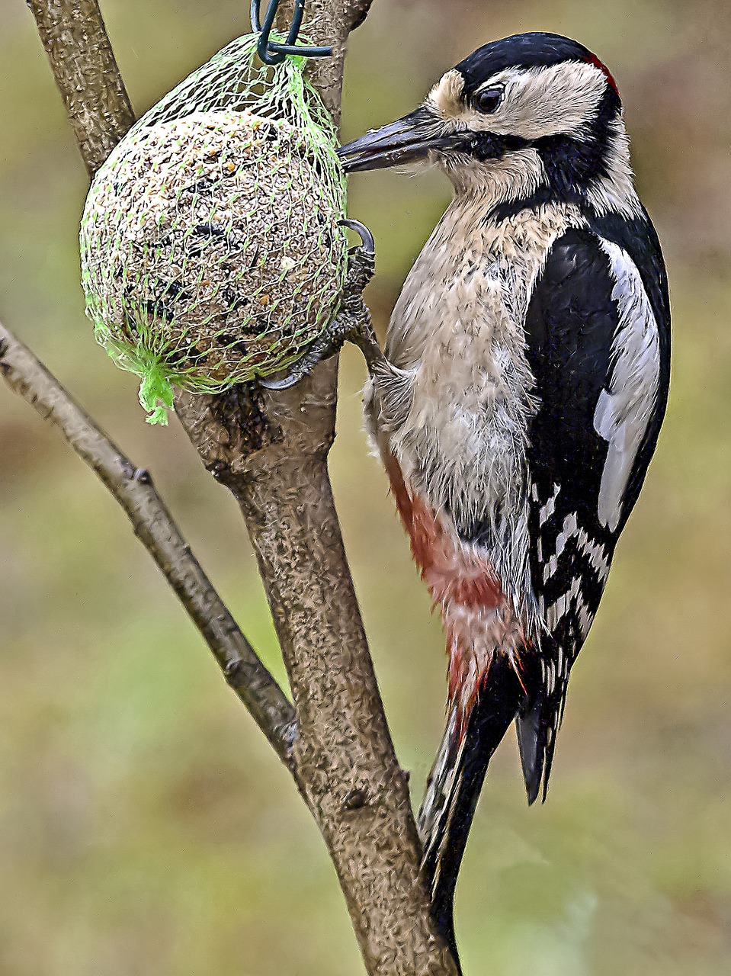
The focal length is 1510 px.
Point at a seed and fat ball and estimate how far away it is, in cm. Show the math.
Location: (216, 232)
Edge pixels: (160, 422), (251, 41)
Apparent size = sqrt((251 - 160)^2 + (422 - 41)^2) = 392 px
Real size: about 9.1 cm
Depth = focal length * real size / apparent size = 1510 * 9.1 / 392 = 35.1 cm
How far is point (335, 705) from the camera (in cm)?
40.6
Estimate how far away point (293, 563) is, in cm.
40.1
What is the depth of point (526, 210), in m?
0.411
